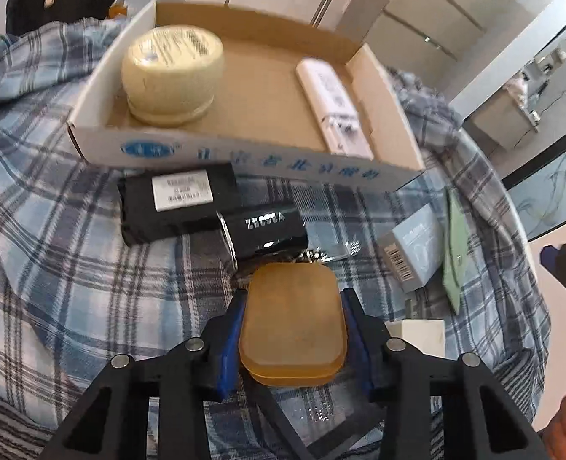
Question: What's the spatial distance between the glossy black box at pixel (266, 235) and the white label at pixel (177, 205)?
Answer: About 4.8 centimeters.

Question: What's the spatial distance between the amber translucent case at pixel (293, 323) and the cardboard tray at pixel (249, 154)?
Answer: About 9.3 centimeters.

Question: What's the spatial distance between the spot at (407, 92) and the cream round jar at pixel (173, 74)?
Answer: About 30.6 centimeters.

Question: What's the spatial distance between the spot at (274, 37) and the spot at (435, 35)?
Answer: About 117.2 centimeters.

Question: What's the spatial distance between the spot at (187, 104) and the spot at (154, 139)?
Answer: About 4.2 centimeters.

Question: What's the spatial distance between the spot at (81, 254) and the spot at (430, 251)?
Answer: About 22.9 centimeters.

